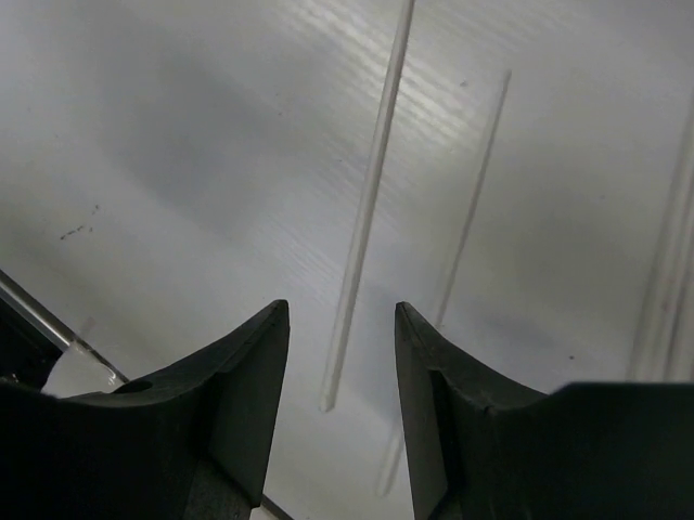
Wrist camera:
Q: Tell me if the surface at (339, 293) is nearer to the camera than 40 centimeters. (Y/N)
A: Y
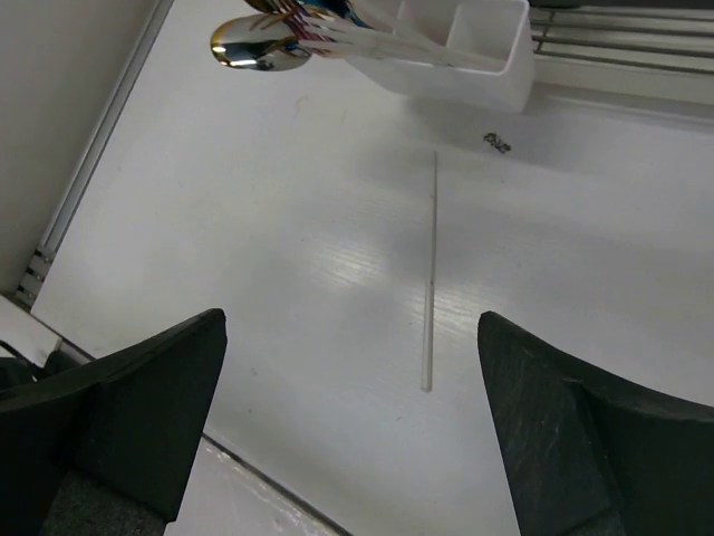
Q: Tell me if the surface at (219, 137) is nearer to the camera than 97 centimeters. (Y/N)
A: Y
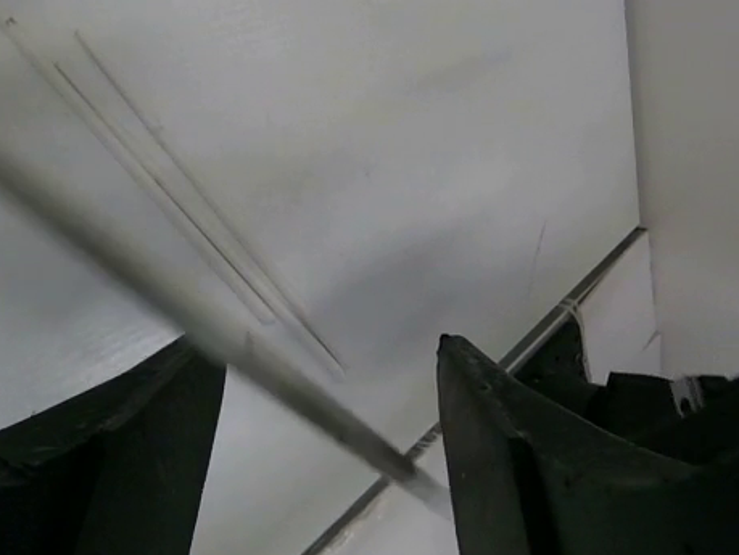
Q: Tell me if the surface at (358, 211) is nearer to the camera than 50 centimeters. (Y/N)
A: Y
